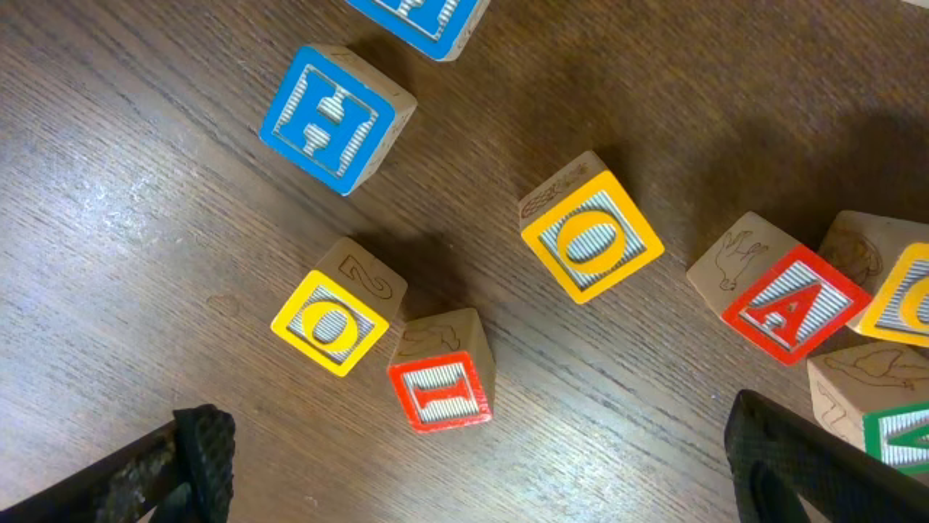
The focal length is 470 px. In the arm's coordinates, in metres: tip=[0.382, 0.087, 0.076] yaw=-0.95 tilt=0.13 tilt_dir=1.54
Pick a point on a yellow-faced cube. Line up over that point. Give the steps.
Yellow-faced cube: at (588, 234)
Spot straight below the gripper: (487, 270)
Offset right in the picture ≈ 0.029 m
Offset up in the picture ≈ 0.026 m
Picture right, in the arm's axes = (cos(yaw), sin(yaw)) = (cos(-0.95), sin(-0.95)) = (0.582, -0.813)
Picture up, in the arm's axes = (-sin(yaw), cos(yaw)) = (0.813, 0.582)
Move = offset right × picture right + offset up × picture up = 0.029 × (0.582, -0.813) + 0.026 × (0.813, 0.582) = (0.038, -0.008) m
Target = tip + move = (0.382, 0.087) + (0.038, -0.008) = (0.420, 0.079) m
Length of the move = √(0.038² + (-0.008)²) = 0.039 m
Lined up before moving (within 0.02 m)? 0.039 ≥ 0.02, so no
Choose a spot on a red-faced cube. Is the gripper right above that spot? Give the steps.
Red-faced cube: at (443, 368)
Spot straight below the gripper: (487, 270)
Offset right in the picture ≈ -0.012 m
Offset up in the picture ≈ -0.023 m
Picture right, in the arm's axes = (cos(yaw), sin(yaw)) = (cos(-0.95), sin(-0.95)) = (0.582, -0.813)
Picture up, in the arm's axes = (-sin(yaw), cos(yaw)) = (0.813, 0.582)
Move = offset right × picture right + offset up × picture up = -0.012 × (0.582, -0.813) + (-0.023) × (0.813, 0.582) = (-0.026, -0.004) m
Target = tip + move = (0.382, 0.087) + (-0.026, -0.004) = (0.356, 0.083) m
Length of the move = √((-0.026)² + (-0.004)²) = 0.026 m
Lined up (within 0.02 m)? 0.026 ≥ 0.02, so no
